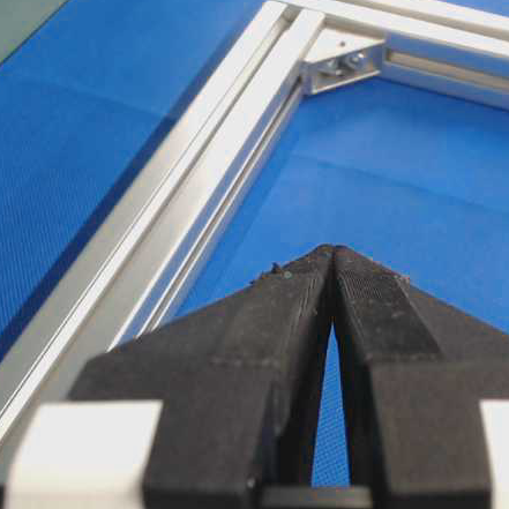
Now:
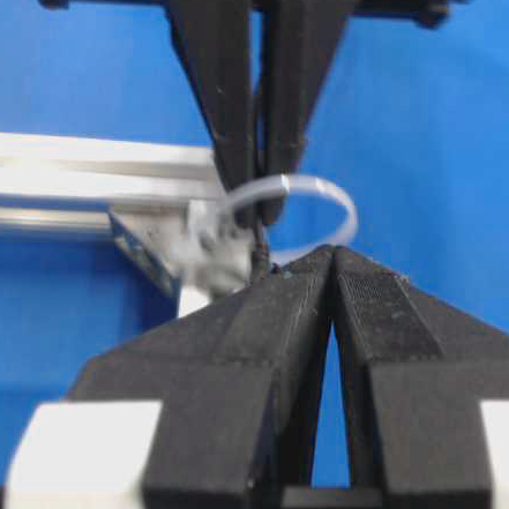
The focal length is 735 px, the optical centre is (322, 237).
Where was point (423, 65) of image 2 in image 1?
out of view
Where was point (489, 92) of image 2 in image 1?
out of view
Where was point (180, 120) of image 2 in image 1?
out of view
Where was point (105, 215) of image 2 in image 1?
out of view
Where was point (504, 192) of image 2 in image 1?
out of view
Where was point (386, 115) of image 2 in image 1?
out of view
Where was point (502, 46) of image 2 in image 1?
out of view
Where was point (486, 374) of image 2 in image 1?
on the gripper
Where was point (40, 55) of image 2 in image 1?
out of view
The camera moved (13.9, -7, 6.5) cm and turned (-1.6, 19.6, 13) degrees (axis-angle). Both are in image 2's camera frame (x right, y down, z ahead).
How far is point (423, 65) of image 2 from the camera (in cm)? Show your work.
Match in image 1: out of view, so can't triangulate
Depth ≈ 40.6 cm
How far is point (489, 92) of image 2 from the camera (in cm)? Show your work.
Match in image 1: out of view, so can't triangulate
Depth ≈ 39.9 cm
